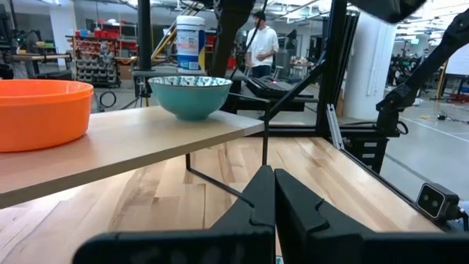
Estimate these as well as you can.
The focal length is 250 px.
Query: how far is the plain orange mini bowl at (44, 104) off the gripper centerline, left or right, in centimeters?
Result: left 20
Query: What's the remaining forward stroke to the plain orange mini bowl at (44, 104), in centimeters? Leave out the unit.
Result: 13
